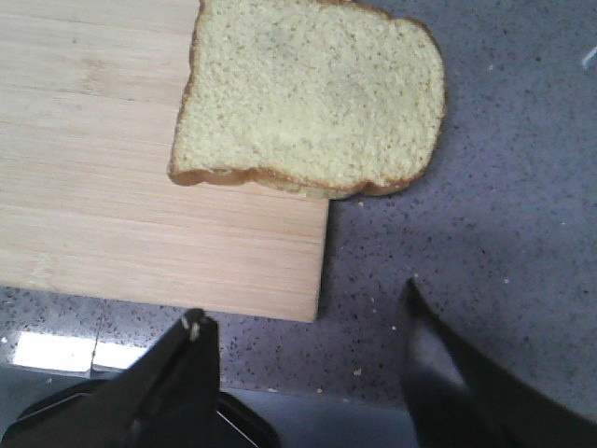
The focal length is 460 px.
the camera and the surface at (141, 184) less than 0.36 m apart? (yes/no)
=> yes
closer to camera: the surface at (187, 338) or the surface at (592, 324)?
=> the surface at (187, 338)
Could you estimate how far the surface at (20, 209) is from the camera?
=> 0.247 m
Would you say the surface at (388, 147) lies more than 0.4 m from where the camera is? (yes/no)
=> no
Less than 0.4 m from the camera: is that where the surface at (301, 175) is? (yes/no)
=> yes
please estimate depth for the surface at (559, 363)
=> 0.251 m
